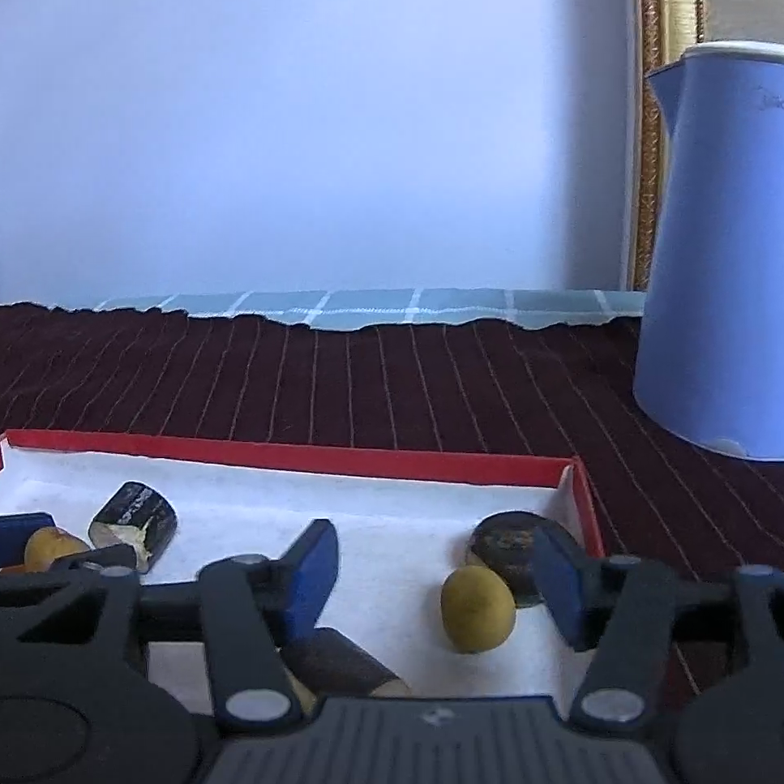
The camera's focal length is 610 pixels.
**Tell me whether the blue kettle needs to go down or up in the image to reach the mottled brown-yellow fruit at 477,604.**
down

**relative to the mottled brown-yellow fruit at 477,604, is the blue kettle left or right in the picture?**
right

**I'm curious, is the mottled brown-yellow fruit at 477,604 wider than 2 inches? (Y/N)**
N

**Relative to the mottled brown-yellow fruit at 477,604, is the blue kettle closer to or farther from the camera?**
farther

